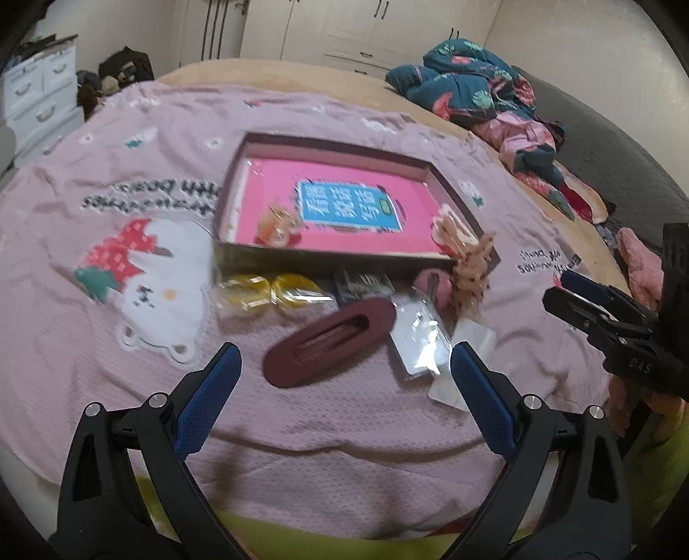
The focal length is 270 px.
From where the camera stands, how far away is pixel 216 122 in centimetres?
37.7

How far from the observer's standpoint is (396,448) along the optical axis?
0.499 ft

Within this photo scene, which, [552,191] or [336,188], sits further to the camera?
[552,191]

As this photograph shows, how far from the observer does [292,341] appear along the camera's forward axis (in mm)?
174

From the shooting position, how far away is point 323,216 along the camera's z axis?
0.291 m

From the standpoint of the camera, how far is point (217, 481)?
11.2 cm

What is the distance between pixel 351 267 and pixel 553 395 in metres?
0.271

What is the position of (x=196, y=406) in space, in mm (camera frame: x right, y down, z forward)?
(-47, 42, 68)

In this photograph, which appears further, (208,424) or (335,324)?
(335,324)

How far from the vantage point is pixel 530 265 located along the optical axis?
0.352 meters

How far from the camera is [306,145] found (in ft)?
1.155

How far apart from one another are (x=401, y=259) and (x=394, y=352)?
0.263ft

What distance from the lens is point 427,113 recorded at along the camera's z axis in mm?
976

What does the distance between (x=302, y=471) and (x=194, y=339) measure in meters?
0.116

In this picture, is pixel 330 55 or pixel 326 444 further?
pixel 330 55

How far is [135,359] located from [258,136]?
0.318m

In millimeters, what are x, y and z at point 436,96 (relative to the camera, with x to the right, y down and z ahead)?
(430, -827, 972)

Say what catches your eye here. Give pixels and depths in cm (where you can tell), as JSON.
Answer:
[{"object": "yellow band packet", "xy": [267, 293]}, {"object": "shallow dark box", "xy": [449, 193], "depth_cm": 36.9}, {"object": "dotted peach bow", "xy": [472, 267], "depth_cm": 20.7}, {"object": "maroon oval clip", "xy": [330, 340], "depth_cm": 18.2}]
